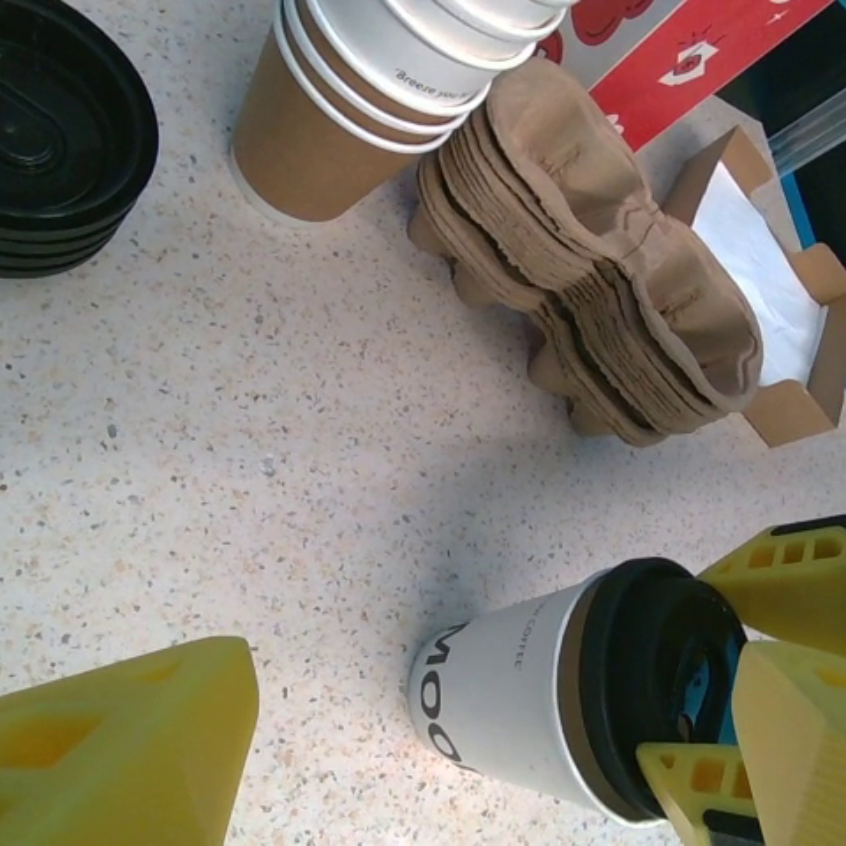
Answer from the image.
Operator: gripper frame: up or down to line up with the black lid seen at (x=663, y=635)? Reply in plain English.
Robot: For pointing at the black lid seen at (x=663, y=635), the required vertical shift in the tool frame is down.
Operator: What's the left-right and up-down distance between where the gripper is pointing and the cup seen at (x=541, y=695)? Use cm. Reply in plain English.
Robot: 1.6 centimeters to the right and 11.4 centimeters down to line up with the cup seen at (x=541, y=695).
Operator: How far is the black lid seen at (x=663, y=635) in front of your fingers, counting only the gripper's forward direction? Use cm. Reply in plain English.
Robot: I'd say 10.6 centimeters.
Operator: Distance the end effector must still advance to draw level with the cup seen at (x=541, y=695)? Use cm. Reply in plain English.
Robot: The cup seen at (x=541, y=695) is 9.7 centimeters ahead.
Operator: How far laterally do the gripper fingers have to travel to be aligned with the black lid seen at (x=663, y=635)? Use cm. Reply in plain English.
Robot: About 5.7 centimeters to the right, I think.
